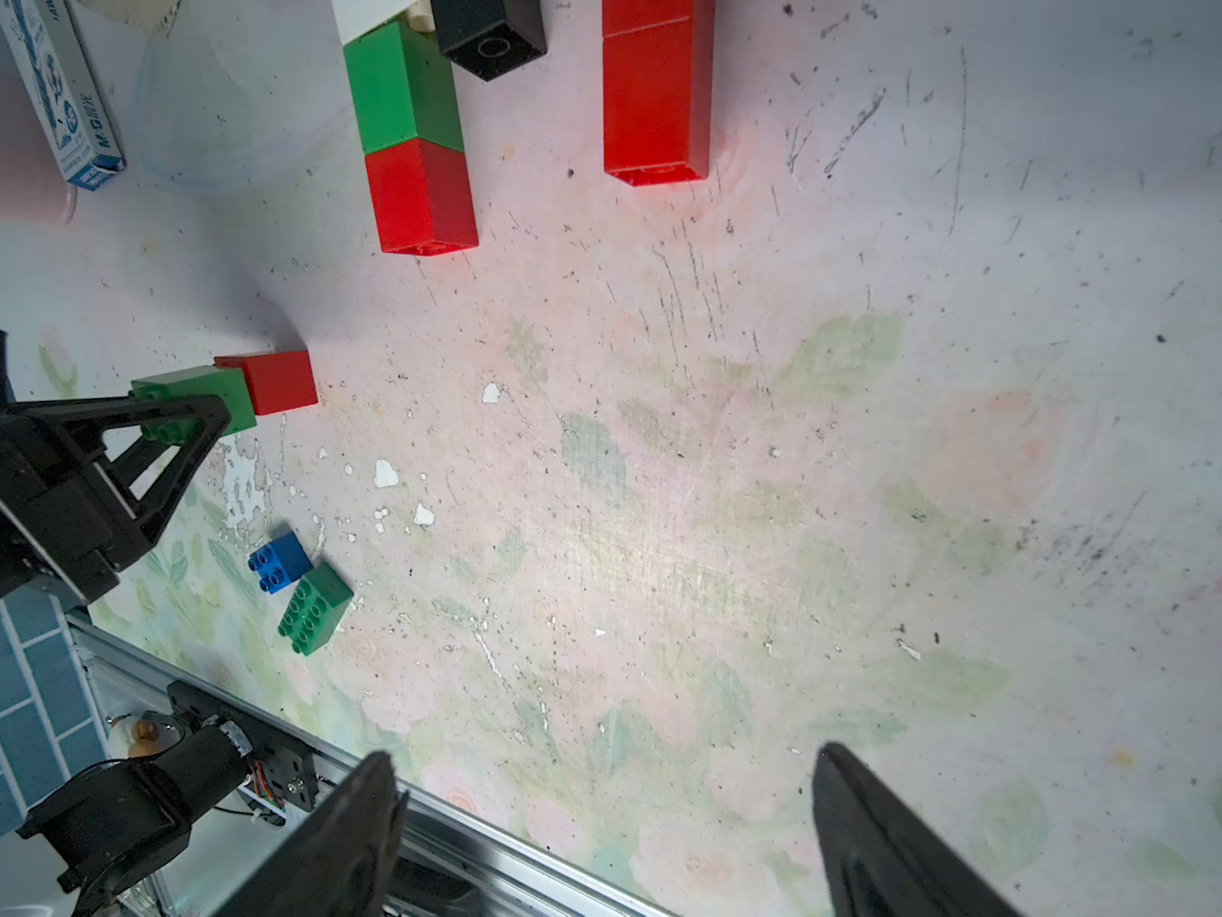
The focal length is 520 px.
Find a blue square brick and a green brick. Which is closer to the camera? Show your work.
Blue square brick: pixel (282, 562), depth ≈ 37.2 cm
Green brick: pixel (399, 71), depth ≈ 21.5 cm
Depths: 21.5 < 37.2
Answer: green brick
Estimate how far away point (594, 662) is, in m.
0.30
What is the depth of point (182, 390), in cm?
25.8
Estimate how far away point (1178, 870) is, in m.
0.21
